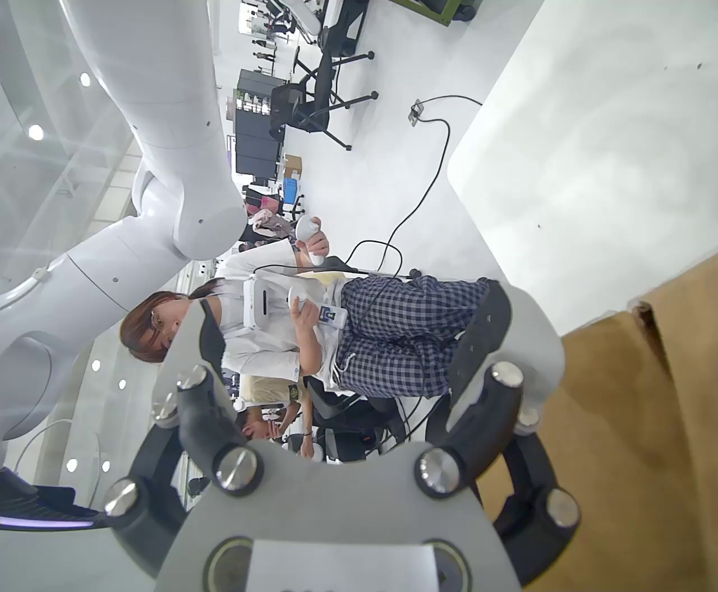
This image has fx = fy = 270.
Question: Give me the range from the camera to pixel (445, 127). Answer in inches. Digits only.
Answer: 49.6

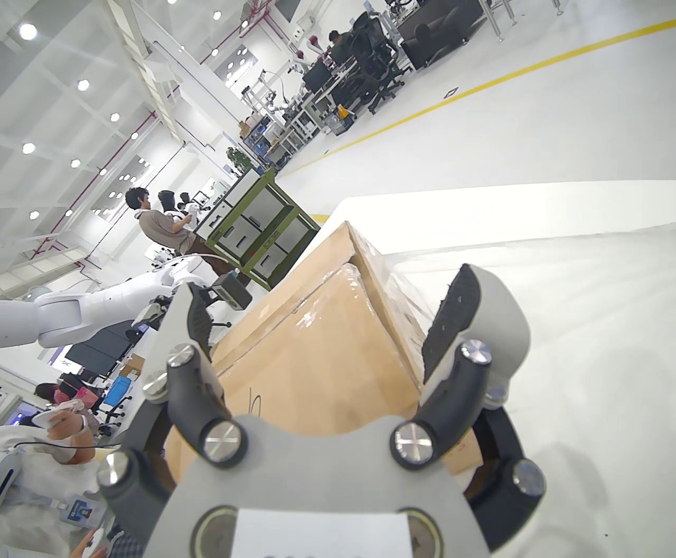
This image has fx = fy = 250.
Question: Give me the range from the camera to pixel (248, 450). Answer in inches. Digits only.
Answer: 2.2

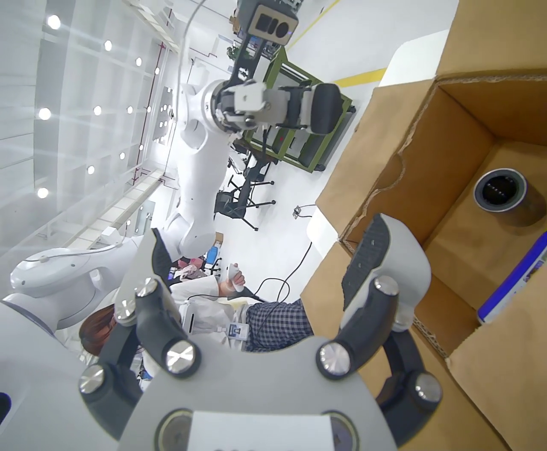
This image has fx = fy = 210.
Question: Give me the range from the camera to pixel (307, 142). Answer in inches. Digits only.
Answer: 69.8

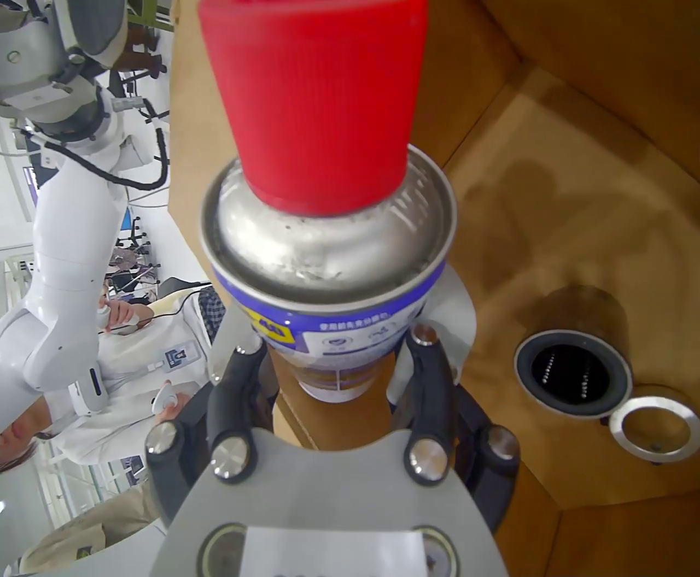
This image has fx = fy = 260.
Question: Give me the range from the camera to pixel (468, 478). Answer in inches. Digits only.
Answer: 2.7

